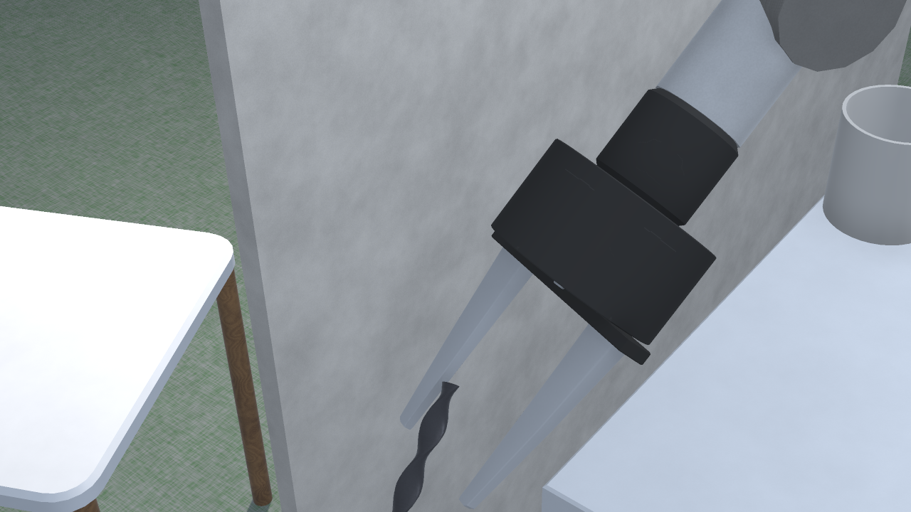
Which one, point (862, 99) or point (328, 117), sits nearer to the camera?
point (328, 117)

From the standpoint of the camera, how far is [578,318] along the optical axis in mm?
1324

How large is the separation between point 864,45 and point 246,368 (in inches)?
48.73

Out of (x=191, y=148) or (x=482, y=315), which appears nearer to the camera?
(x=482, y=315)

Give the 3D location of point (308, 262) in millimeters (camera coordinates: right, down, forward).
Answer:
(-107, 5, 907)

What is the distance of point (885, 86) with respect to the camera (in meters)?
0.995

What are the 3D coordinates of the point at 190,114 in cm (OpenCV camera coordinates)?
(-56.2, -29.9, 263.1)

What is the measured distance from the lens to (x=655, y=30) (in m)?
1.210

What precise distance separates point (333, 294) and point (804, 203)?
1048 mm

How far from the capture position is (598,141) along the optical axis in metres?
1.203

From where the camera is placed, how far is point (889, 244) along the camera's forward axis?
98.5cm

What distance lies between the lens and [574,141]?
1165 mm

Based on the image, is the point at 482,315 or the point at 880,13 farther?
the point at 482,315

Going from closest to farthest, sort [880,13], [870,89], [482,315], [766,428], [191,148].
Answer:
1. [880,13]
2. [482,315]
3. [766,428]
4. [870,89]
5. [191,148]

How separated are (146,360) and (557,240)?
964 mm

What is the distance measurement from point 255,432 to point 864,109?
98.2cm

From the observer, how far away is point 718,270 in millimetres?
1617

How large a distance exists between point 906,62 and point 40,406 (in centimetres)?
211.3

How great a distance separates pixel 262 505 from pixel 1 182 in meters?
1.038

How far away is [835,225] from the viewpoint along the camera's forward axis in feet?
3.297

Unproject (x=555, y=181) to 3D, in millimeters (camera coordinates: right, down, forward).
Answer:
(39, -29, 479)

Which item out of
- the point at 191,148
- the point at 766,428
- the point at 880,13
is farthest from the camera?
the point at 191,148

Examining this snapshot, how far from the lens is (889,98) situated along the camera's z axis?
3.285 feet
